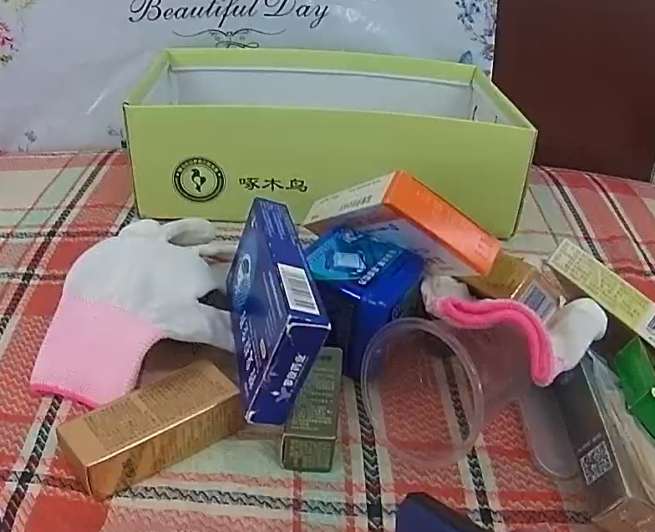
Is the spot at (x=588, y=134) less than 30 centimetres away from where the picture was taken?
no
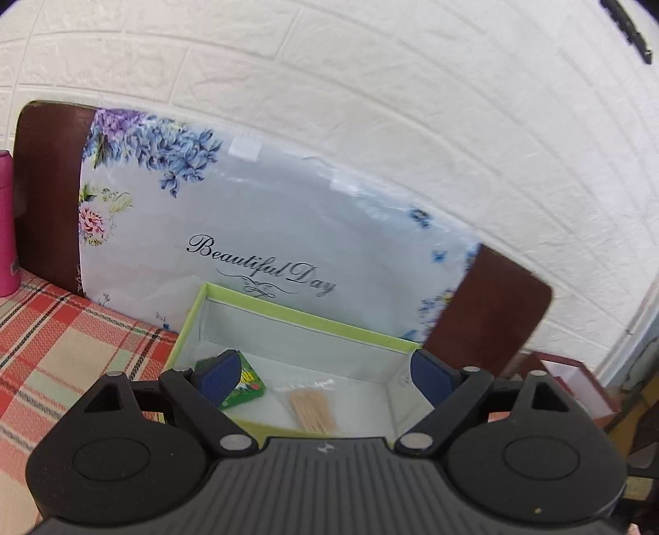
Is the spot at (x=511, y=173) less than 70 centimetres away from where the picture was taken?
yes
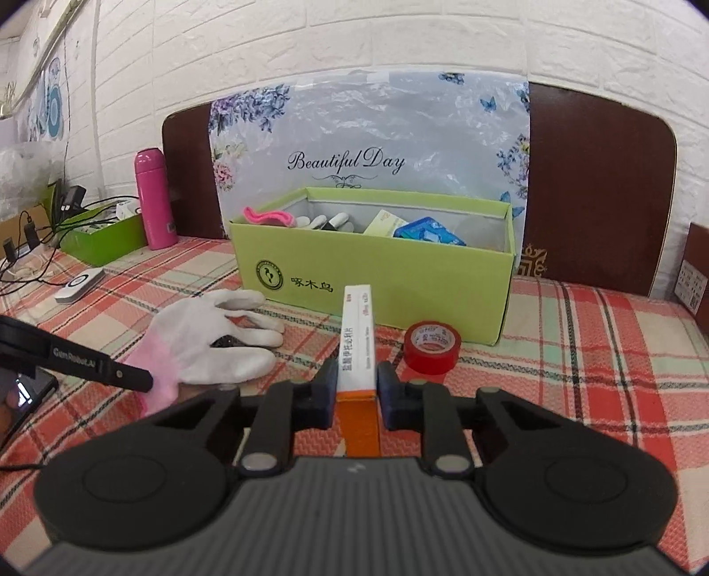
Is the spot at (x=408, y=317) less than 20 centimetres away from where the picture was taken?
no
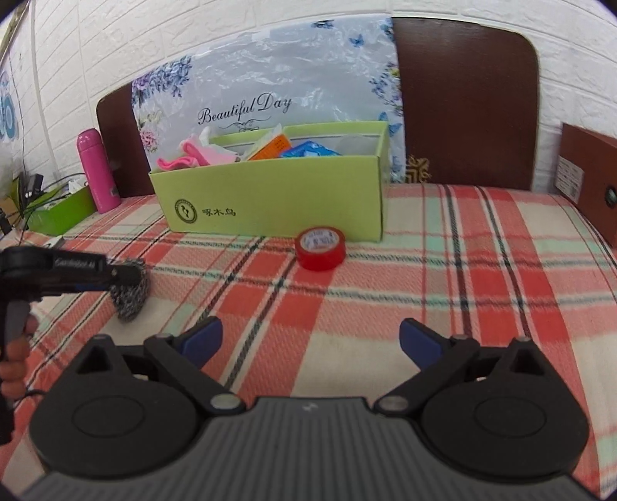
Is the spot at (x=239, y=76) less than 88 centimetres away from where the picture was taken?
yes
